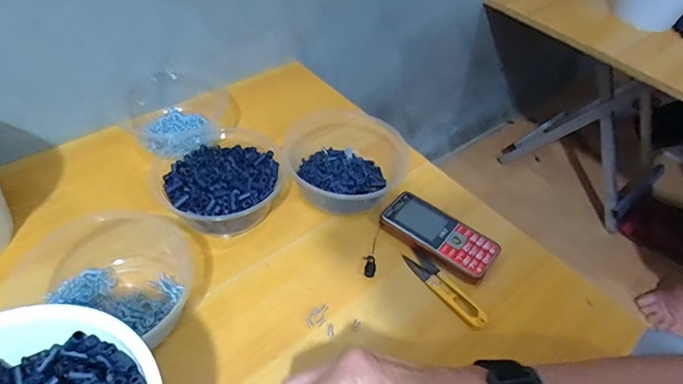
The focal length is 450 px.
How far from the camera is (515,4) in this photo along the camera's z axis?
118.8 cm

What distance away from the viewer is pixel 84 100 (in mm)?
564

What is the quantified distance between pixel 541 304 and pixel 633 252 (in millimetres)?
897

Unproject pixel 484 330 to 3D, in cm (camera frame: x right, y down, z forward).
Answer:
(13.7, 13.2, 42.7)

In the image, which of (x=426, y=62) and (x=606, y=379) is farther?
(x=426, y=62)

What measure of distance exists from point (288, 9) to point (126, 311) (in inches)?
18.79

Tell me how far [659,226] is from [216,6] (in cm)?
121.3

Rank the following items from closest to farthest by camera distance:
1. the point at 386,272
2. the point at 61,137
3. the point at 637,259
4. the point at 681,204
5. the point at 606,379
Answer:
the point at 606,379, the point at 386,272, the point at 61,137, the point at 637,259, the point at 681,204

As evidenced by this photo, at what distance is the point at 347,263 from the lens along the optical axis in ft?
1.557

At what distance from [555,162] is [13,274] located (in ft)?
4.481

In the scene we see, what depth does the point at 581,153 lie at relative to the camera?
1392mm

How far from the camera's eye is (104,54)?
0.550 m

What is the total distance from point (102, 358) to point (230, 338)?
0.400 ft

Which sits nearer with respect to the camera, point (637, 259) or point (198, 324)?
point (198, 324)

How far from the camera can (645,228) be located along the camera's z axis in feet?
3.875

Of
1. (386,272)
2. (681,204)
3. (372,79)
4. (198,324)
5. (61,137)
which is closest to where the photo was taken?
(198,324)

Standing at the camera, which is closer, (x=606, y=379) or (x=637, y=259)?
(x=606, y=379)

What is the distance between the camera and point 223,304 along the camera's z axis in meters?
0.432

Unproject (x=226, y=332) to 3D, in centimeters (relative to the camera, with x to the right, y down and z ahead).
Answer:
(-10.5, 12.9, 41.3)

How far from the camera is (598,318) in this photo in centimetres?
45.6

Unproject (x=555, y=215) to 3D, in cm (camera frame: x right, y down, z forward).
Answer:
(60.6, 6.7, 125.8)

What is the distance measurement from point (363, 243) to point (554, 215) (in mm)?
962

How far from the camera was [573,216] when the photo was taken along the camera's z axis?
4.081ft
